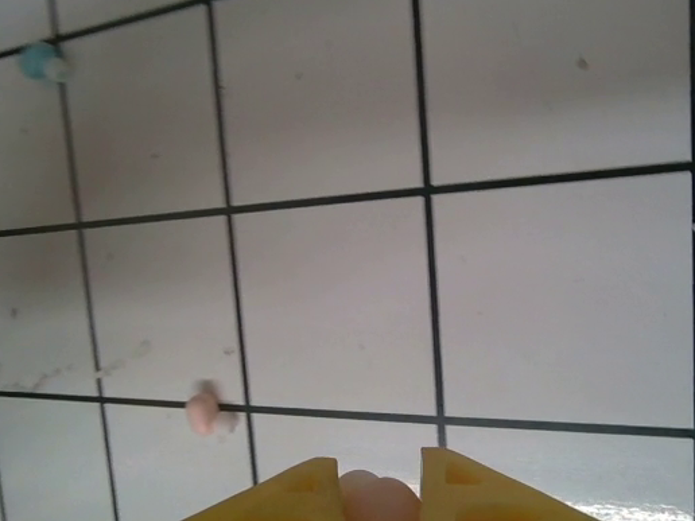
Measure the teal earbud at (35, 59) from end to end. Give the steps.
Actual size ≈ 2.6 cm
Edge pixels: (18, 57), (67, 65)
Size in the image = √((67 − 18)² + (65 − 57)²) = 50 px
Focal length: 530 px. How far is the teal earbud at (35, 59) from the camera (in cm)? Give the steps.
Depth = focal length × actual size / size in the image = 530 × 2.6 / 50 = 27.6 cm
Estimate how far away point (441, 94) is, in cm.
21.8
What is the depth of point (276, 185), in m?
0.249
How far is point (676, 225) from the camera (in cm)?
19.4
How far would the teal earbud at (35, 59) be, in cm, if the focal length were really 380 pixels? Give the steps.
Depth = focal length × actual size / size in the image = 380 × 2.6 / 50 = 19.8 cm
